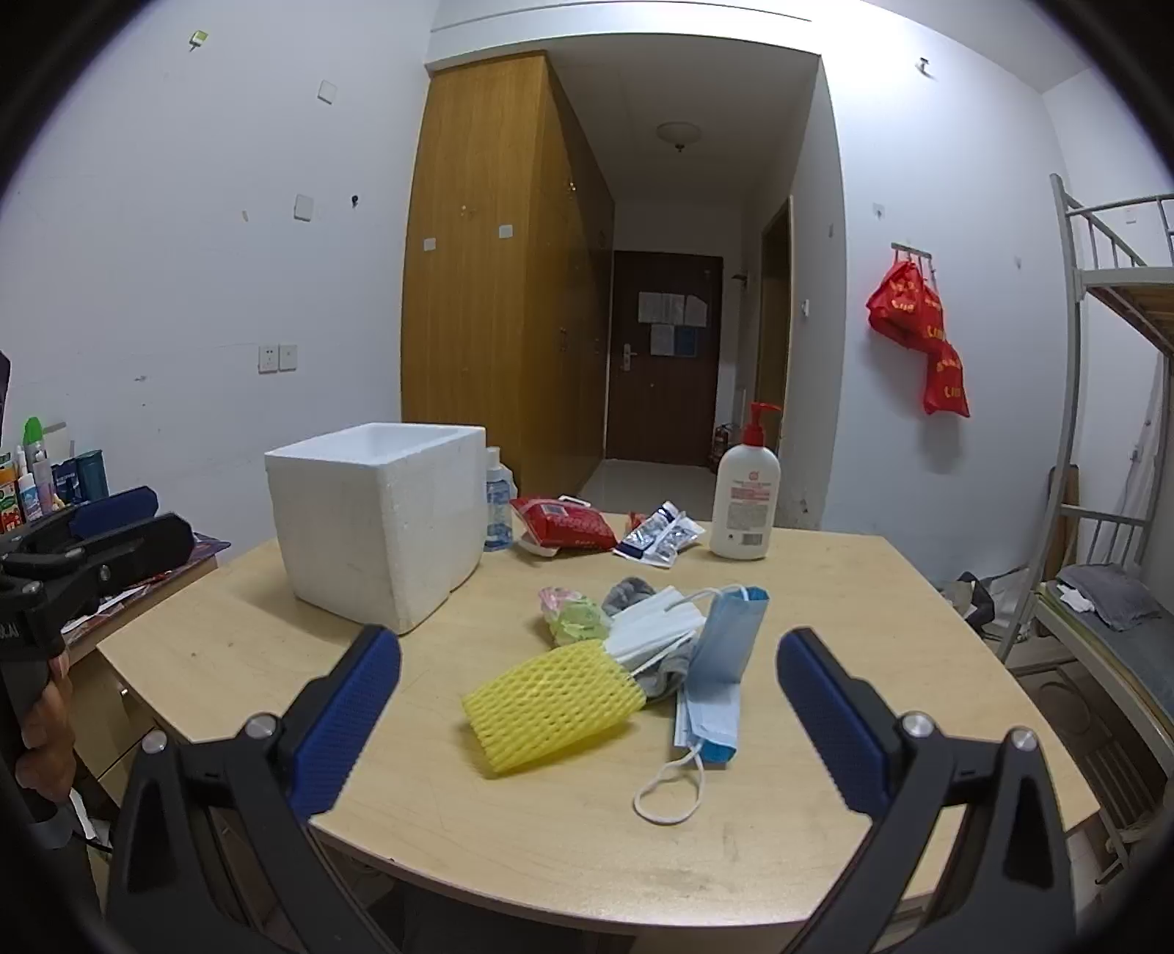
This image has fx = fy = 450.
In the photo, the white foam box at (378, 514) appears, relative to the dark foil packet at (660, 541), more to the left.
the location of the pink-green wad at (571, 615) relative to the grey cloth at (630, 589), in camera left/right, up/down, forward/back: 55mm to the left, 7mm down and 71mm back
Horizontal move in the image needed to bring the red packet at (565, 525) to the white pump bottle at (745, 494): right.
